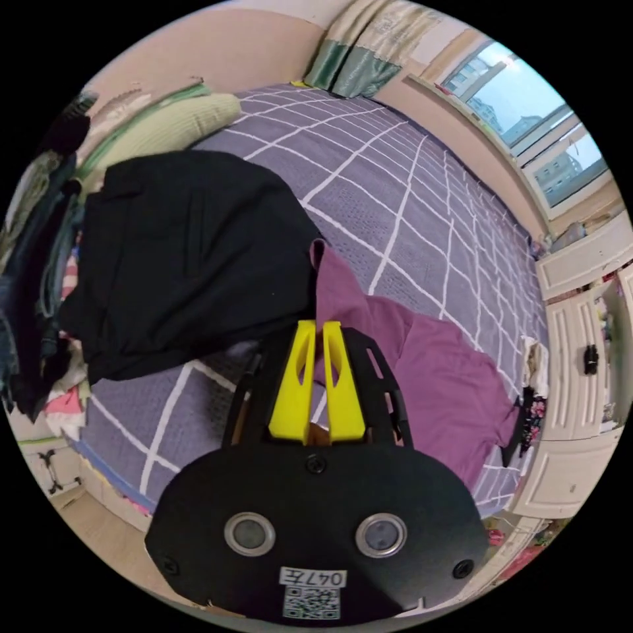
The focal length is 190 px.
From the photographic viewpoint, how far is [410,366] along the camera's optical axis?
12.11 inches

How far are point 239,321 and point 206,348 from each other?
6.6 centimetres

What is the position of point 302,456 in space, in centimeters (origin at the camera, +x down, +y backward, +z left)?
(4.2, -4.8, 0.5)

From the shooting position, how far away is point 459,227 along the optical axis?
515 millimetres

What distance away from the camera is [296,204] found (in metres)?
0.268

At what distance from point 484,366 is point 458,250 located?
1.188ft

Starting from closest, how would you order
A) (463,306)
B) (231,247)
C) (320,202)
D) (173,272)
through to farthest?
(173,272) < (231,247) < (320,202) < (463,306)

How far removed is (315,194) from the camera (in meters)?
0.322

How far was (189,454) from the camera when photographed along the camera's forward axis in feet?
0.583

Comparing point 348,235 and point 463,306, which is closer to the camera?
point 348,235

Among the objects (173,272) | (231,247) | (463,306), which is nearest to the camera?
(173,272)

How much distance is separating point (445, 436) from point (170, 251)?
1.892 ft

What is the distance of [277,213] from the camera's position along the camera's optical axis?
9.55 inches

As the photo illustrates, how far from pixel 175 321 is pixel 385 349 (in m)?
0.286

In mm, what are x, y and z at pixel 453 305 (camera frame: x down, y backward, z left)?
(-39, -398, -337)

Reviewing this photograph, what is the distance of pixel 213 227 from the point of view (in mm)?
175

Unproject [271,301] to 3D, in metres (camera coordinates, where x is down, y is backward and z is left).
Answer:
(-0.021, -0.202, 0.054)

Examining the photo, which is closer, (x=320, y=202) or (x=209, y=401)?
(x=209, y=401)

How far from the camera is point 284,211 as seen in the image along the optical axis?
0.250 meters

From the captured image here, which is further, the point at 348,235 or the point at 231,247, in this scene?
the point at 348,235

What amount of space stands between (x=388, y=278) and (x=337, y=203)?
0.186 meters

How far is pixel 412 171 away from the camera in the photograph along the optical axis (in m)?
0.507

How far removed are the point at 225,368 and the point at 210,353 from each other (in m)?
0.028
